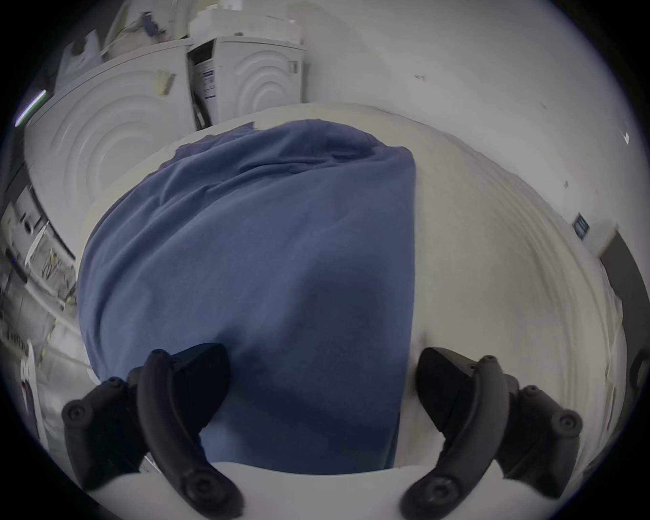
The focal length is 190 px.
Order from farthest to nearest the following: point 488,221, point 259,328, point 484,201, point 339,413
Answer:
point 484,201 > point 488,221 > point 259,328 > point 339,413

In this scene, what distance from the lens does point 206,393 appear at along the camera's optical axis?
0.059m

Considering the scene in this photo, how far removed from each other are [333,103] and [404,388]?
3.157 ft

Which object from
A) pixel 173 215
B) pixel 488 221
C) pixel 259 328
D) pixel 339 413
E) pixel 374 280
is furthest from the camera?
pixel 488 221

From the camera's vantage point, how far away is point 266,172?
0.569 feet

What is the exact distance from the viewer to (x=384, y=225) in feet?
0.474

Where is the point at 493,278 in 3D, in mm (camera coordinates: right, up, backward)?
(157, -17, -134)

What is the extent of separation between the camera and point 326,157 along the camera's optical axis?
7.64 inches

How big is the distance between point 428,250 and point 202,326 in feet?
0.569

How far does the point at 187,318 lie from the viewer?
96mm

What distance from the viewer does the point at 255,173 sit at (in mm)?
171

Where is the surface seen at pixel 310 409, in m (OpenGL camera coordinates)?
(-0.007, -0.072, -0.075)

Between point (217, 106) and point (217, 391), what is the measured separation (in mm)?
800

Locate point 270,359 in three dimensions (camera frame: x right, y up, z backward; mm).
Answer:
(-28, -51, -89)

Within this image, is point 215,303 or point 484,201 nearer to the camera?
point 215,303

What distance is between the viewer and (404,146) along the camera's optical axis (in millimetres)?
322

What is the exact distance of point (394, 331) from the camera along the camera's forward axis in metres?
0.103

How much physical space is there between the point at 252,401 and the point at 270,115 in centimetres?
62.0

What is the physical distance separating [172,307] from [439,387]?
159 mm

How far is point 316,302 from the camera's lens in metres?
0.108

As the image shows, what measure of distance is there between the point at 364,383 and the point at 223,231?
0.138 meters

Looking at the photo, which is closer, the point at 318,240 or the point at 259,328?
the point at 259,328

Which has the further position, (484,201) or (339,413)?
(484,201)
